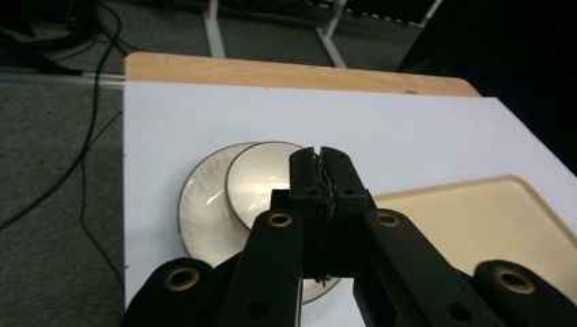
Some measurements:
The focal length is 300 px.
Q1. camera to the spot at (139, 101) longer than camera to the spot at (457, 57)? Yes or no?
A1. no

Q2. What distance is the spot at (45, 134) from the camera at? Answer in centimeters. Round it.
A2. 100cm

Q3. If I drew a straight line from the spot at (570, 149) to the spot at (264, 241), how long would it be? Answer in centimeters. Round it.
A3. 123cm

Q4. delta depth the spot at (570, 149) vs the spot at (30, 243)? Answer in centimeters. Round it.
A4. 12cm

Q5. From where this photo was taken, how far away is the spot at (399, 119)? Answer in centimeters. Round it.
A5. 53cm

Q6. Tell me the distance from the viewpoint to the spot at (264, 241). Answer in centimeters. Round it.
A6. 6cm

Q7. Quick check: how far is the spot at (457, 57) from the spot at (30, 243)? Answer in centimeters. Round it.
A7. 172cm

